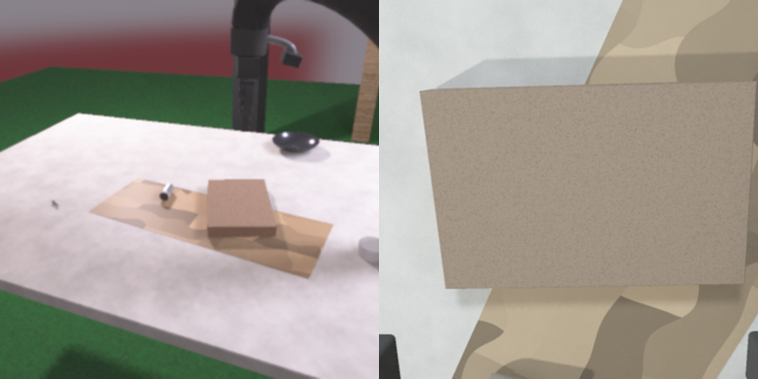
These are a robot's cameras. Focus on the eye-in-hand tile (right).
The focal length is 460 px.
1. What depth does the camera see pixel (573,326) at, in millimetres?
393 millimetres
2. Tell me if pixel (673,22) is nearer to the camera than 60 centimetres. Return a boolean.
true
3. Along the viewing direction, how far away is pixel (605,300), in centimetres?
38.3 centimetres
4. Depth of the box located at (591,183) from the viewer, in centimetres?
33.0 centimetres
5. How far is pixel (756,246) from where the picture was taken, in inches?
14.1 inches
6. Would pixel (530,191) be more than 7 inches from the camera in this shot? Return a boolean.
true
